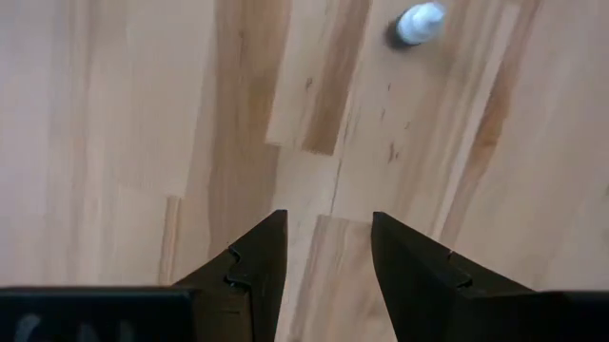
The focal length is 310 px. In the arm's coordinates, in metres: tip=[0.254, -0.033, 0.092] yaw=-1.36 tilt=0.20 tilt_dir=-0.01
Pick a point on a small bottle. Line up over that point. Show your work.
Small bottle: at (413, 29)
Going straight down, the gripper lands at: (316, 180)
Offset right in the image: about 0.045 m
Offset up in the image: about 0.082 m
Image right, in the arm's axes = (cos(yaw), sin(yaw)) = (cos(-1.36), sin(-1.36)) = (0.209, -0.978)
Image up, in the arm's axes = (-sin(yaw), cos(yaw)) = (0.978, 0.209)
Move = offset right * image right + offset up * image up = 0.045 * (0.209, -0.978) + 0.082 * (0.978, 0.209) = (0.090, -0.027) m
Goal = tip + move = (0.254, -0.033) + (0.090, -0.027) = (0.344, -0.060) m
Distance to move = sqrt(0.090^2 + (-0.027)^2) = 0.094 m
Lined up already (within 0.02 m)? 0.094 >= 0.02, so no
